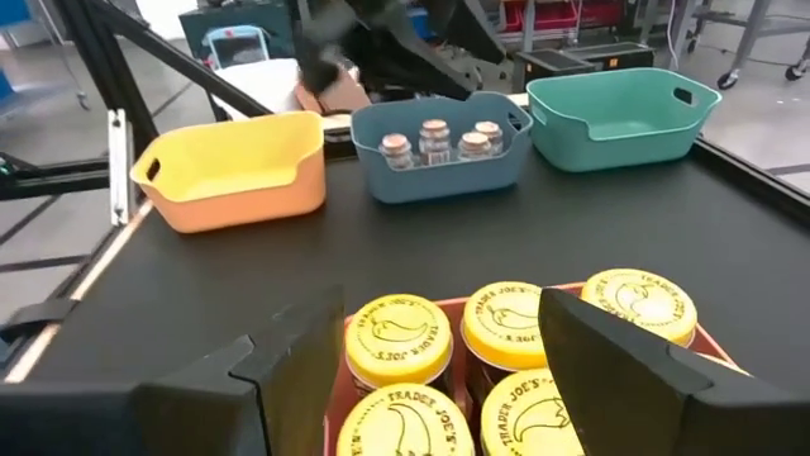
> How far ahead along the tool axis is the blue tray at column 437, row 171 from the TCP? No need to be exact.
Looks like 35 centimeters.
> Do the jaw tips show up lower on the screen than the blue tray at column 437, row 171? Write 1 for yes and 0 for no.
1.
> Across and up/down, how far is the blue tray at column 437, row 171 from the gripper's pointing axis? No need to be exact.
It's 2 centimeters to the right and 4 centimeters down in the gripper's frame.
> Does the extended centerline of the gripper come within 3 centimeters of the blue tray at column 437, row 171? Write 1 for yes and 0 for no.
0
